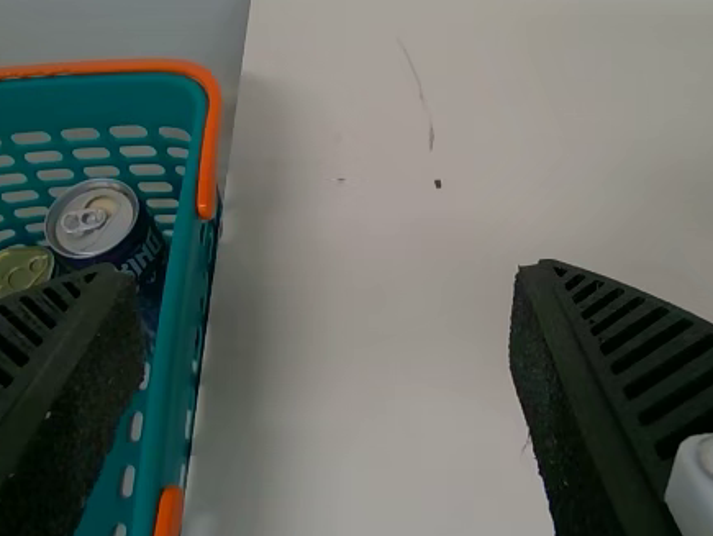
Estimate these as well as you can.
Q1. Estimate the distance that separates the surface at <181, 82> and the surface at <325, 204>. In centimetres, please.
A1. 11.1cm

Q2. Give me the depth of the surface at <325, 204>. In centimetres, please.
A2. 38.0cm

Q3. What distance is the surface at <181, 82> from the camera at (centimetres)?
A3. 37.1cm

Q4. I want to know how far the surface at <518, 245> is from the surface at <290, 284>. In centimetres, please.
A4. 12.9cm

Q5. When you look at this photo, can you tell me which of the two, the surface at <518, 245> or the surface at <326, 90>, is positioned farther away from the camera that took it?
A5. the surface at <326, 90>

